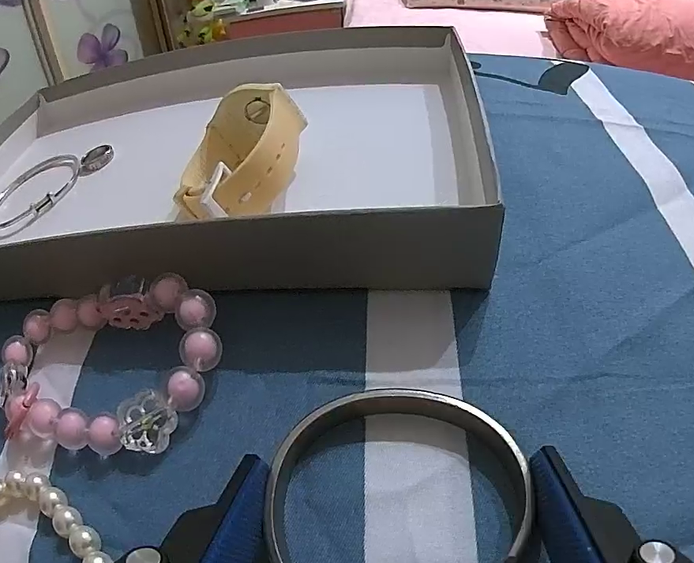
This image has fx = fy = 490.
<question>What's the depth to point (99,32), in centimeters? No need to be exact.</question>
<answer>151 cm</answer>
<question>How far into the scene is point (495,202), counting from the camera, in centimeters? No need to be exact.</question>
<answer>14 cm</answer>
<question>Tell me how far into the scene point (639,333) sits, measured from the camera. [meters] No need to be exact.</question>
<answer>0.14 m</answer>
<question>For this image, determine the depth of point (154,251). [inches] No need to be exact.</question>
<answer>6 in</answer>
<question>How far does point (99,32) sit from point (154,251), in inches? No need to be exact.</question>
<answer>74 in</answer>
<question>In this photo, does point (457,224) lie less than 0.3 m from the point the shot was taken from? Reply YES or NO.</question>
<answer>YES</answer>
